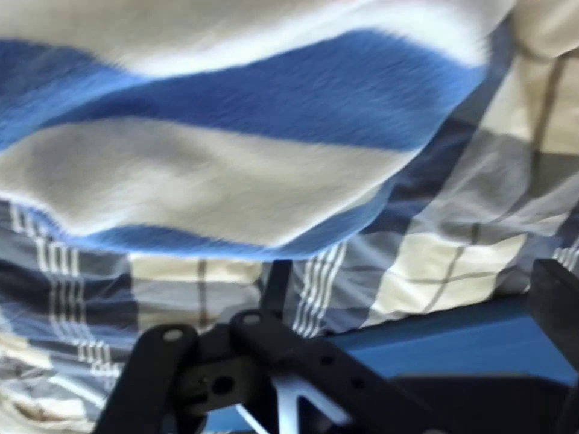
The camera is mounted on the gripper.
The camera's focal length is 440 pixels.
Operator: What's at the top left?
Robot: It's a soft cloth with wide blue and white stripes.
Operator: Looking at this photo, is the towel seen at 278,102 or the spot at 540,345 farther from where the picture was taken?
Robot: the spot at 540,345
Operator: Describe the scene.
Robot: A soft cloth with wide blue and white stripes lies over a plaid fabric in dark blue, grey and cream. Black gripper parts show along the bottom and at the right edge. A flat blue surface is partly visible near the bottom right.
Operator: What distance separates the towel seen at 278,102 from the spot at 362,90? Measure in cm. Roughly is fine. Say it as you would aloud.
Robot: five centimetres
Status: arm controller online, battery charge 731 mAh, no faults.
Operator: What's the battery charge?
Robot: 731 mAh
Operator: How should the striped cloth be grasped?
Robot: Gently pinch a fold or edge.
